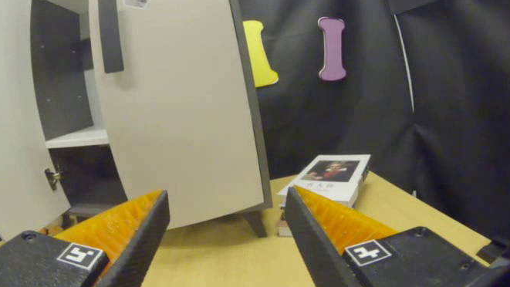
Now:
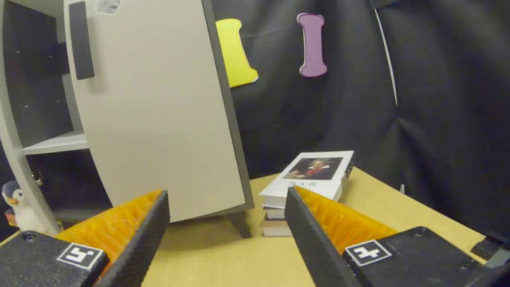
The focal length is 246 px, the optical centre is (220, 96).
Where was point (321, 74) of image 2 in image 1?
[340, 78]
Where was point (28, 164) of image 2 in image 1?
[50, 157]
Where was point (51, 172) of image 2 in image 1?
[70, 166]
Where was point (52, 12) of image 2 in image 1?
[76, 8]
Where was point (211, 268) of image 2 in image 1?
[226, 266]
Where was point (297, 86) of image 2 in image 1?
[317, 89]
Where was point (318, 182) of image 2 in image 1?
[335, 184]
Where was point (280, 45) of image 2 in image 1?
[301, 48]
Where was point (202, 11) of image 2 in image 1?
[229, 10]
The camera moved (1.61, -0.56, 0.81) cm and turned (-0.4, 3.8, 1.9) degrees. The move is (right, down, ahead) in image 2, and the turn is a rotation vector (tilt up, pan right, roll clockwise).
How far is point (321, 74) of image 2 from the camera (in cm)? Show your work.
Match in image 1: (340, 78)
Lens distortion: too large to triangulate
Depth by eye ≈ 91.6 cm
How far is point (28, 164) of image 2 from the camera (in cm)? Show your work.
Match in image 1: (50, 157)
Lens distortion: too large to triangulate
Depth by eye ≈ 43.0 cm
